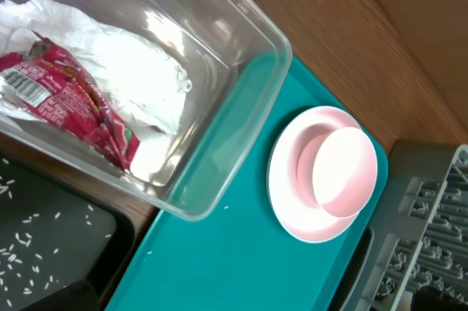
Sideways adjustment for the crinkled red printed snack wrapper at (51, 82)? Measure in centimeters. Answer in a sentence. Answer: Centering the tool tip on the crinkled red printed snack wrapper at (51, 82) calls for a sideways translation of 15 centimeters to the left.
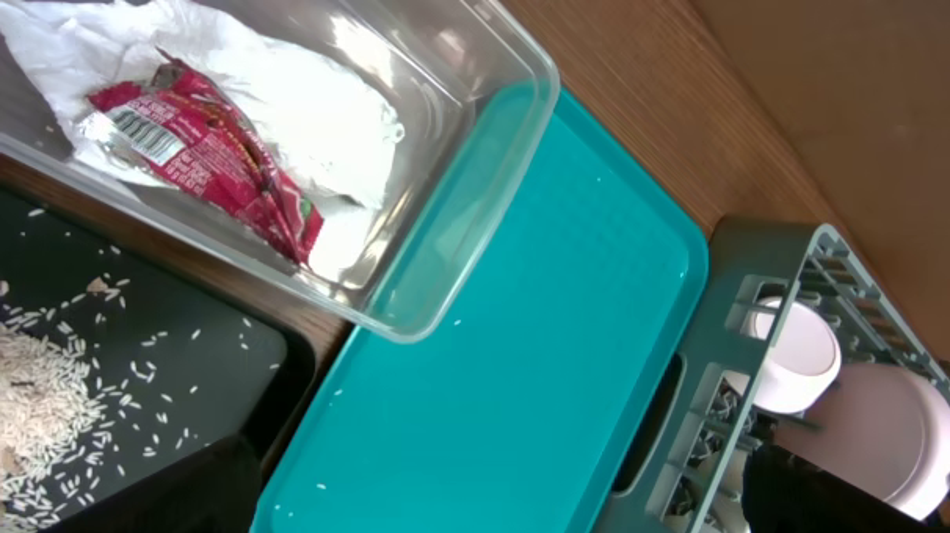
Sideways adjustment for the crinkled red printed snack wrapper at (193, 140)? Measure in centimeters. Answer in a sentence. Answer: Centering the tool tip on the crinkled red printed snack wrapper at (193, 140) calls for a sideways translation of 15 centimeters to the left.
